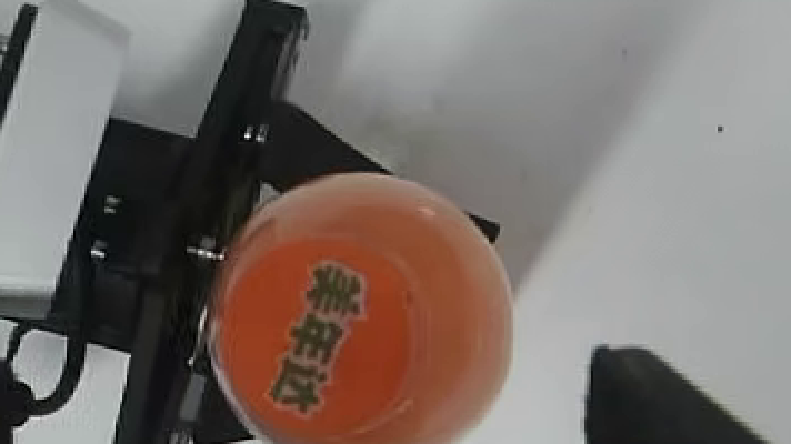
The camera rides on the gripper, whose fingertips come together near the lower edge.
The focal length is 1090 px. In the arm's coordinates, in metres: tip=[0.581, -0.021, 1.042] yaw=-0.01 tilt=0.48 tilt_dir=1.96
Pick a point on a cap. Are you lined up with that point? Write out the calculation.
Cap: at (343, 323)
Going straight down, the gripper lands at: (344, 395)
Error right in the image ≈ -0.001 m
Error up in the image ≈ 0.010 m
Image right, in the arm's axes = (cos(yaw), sin(yaw)) = (cos(-0.01), sin(-0.01)) = (1.000, -0.010)
Image up, in the arm's axes = (-sin(yaw), cos(yaw)) = (0.010, 1.000)
Move = error right · image right + error up · image up = -0.001 · (1.000, -0.010) + 0.010 · (0.010, 1.000) = (-0.001, 0.010) m
New position = tip + move = (0.581, -0.021) + (-0.001, 0.010) = (0.580, -0.011) m
Distance to move = √((-0.001)² + 0.010²) = 0.010 m
Lined up (within 0.02 m)? 0.010 < 0.02, so yes
